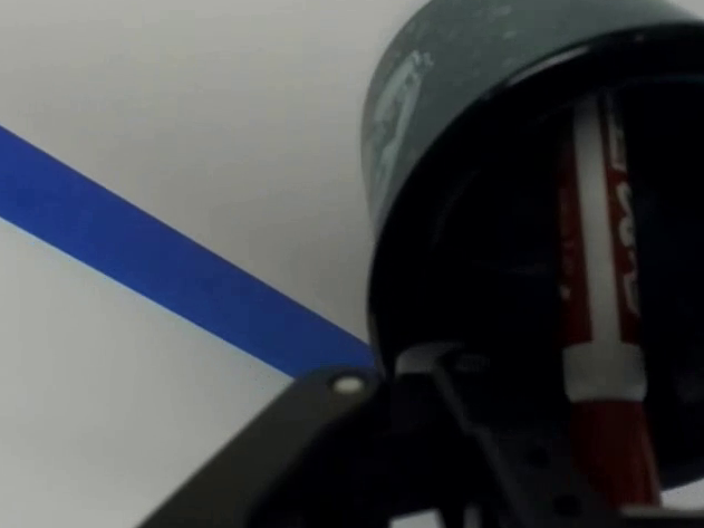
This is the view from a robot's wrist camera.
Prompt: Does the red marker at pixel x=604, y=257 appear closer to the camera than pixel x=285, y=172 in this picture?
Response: yes

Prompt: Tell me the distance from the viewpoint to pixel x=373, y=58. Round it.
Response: approx. 22 centimeters

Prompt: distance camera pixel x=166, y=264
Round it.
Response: approx. 25 centimeters

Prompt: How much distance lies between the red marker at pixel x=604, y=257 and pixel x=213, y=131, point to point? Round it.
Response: approx. 11 centimeters

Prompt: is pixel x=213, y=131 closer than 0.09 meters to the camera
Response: no

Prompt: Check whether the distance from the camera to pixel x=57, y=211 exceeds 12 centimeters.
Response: yes

